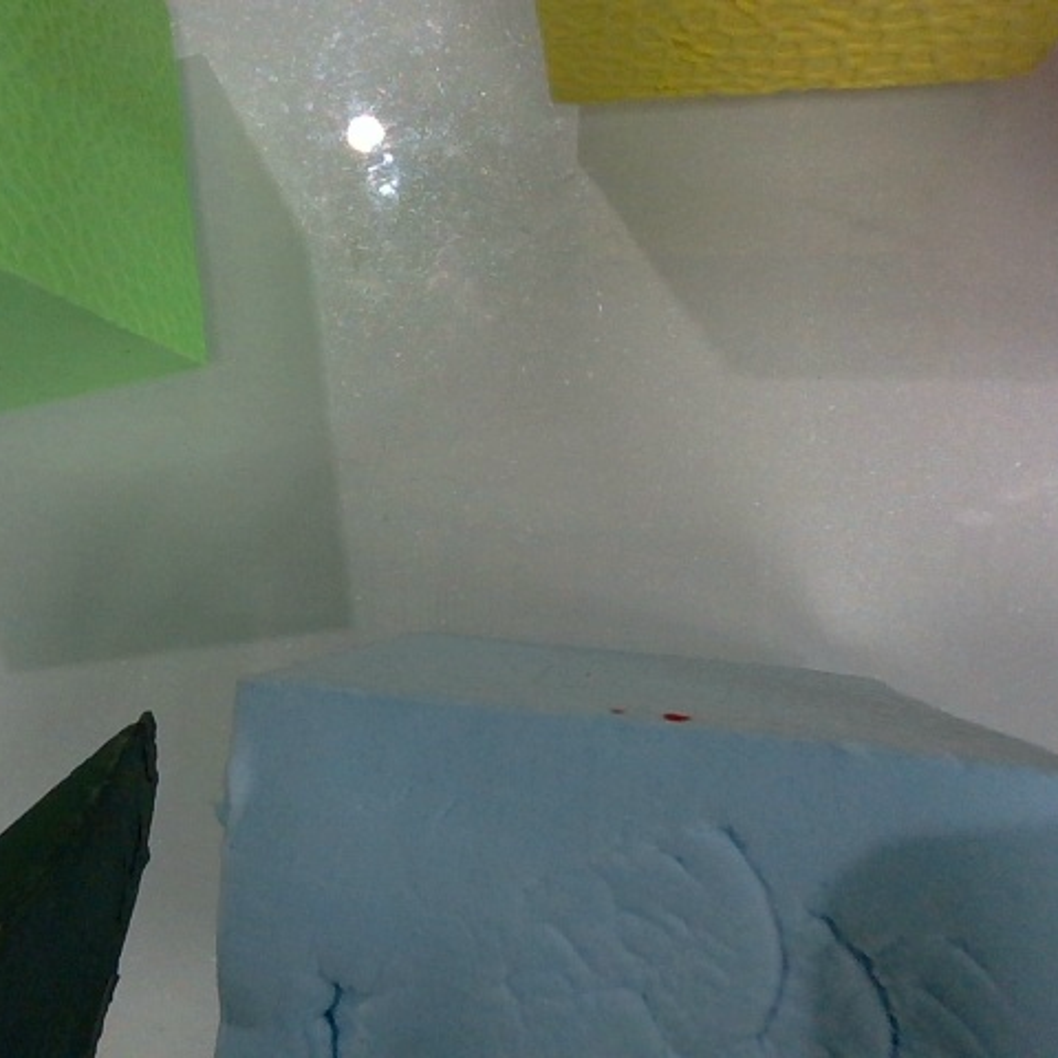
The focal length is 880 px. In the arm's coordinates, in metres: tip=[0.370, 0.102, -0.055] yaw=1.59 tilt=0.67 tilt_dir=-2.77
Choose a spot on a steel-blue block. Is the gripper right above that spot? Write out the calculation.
Steel-blue block: at (653, 880)
Where the gripper would land: (483, 736)
Error right in the image ≈ 0.019 m
Error up in the image ≈ -0.005 m
Image right, in the arm's axes = (cos(yaw), sin(yaw)) = (cos(1.59), sin(1.59)) = (-0.019, 1.000)
Image up, in the arm's axes = (-sin(yaw), cos(yaw)) = (-1.000, -0.019)
Move = error right * image right + error up * image up = 0.019 * (-0.019, 1.000) + (-0.005) * (-1.000, -0.019) = (0.005, 0.019) m
Goal = tip + move = (0.370, 0.102) + (0.005, 0.019) = (0.375, 0.121) m
Distance to move = sqrt(0.005^2 + 0.019^2) = 0.01965 m
Lined up (within 0.02 m)? 0.01965 < 0.02, so yes
